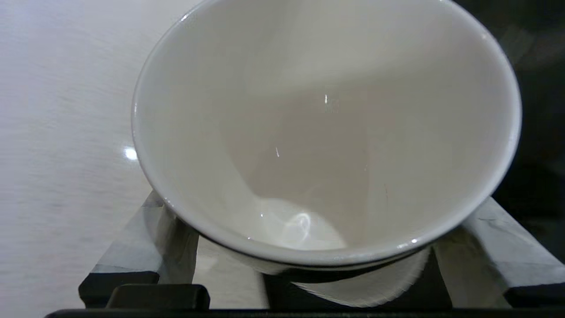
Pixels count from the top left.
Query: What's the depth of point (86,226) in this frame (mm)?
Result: ~238 millimetres
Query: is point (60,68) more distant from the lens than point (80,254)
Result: Yes
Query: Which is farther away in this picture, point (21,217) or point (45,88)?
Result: Point (45,88)
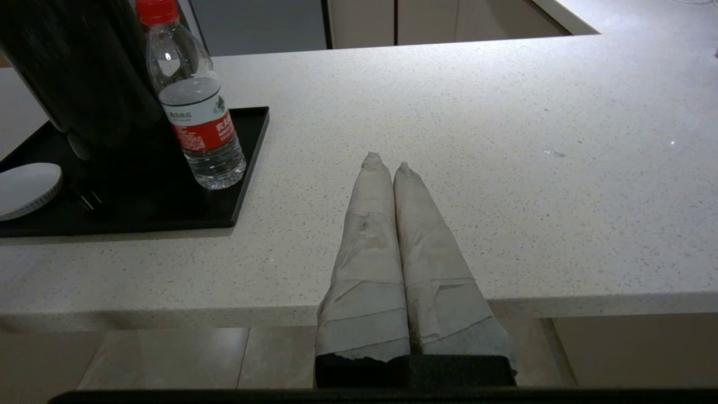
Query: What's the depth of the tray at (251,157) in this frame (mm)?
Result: ~461 millimetres
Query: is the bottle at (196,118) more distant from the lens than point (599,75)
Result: No
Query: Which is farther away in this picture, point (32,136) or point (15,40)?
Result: Point (32,136)
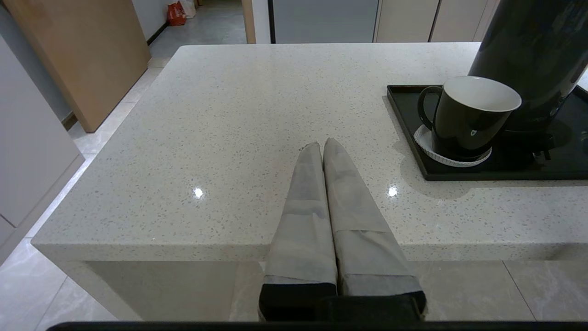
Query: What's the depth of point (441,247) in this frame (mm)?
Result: ~347 millimetres
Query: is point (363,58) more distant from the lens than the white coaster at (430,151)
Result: Yes
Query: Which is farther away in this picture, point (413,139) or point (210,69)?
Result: Point (210,69)
